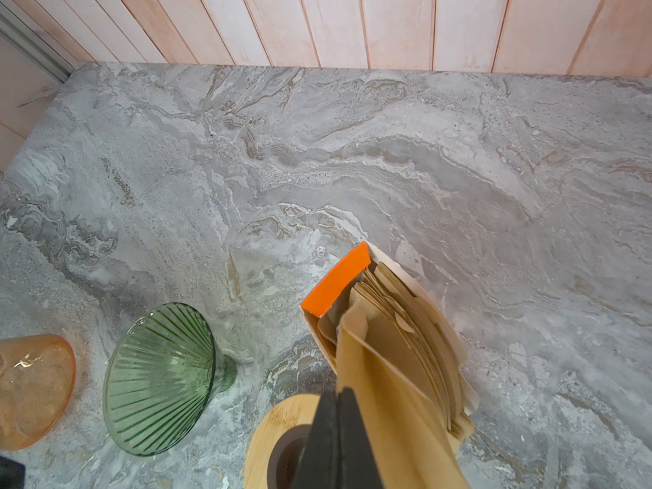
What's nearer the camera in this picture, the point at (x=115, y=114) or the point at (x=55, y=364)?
The point at (x=55, y=364) is in front.
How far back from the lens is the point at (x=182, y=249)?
It's 36.5 centimeters away.
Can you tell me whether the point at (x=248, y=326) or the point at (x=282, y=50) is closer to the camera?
Going with the point at (x=248, y=326).
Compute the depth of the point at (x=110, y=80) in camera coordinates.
Around 53.7 centimeters.
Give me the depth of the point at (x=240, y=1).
About 36.0 centimeters from the camera.
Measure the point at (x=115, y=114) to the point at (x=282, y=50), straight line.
Looks like 30.1 centimeters.
